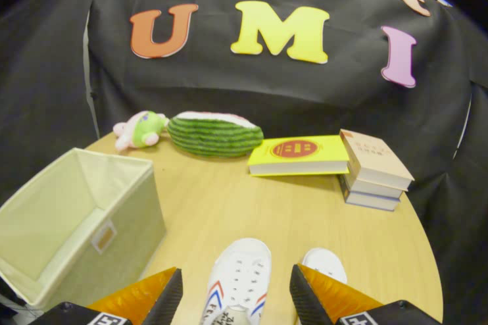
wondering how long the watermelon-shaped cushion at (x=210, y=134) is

28.2 centimetres.

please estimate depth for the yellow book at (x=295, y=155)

Estimated at 54.1 centimetres.

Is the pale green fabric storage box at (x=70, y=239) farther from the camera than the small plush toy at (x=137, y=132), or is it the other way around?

The small plush toy is more distant.

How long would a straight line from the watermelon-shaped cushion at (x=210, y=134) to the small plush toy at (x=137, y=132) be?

roughly 23.7 centimetres

